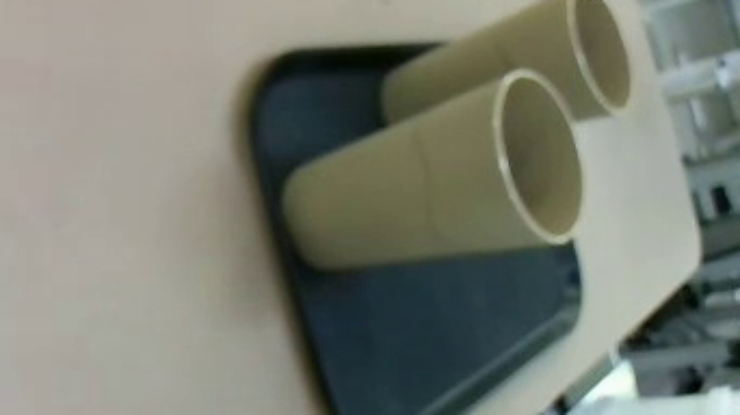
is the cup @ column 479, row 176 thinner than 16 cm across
Yes
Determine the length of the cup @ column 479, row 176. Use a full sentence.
Taking its longest dimension, the cup @ column 479, row 176 measures about 16.4 cm.
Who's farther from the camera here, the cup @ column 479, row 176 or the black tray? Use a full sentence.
Looking at the cup @ column 479, row 176 and the black tray, the one further back is the black tray.
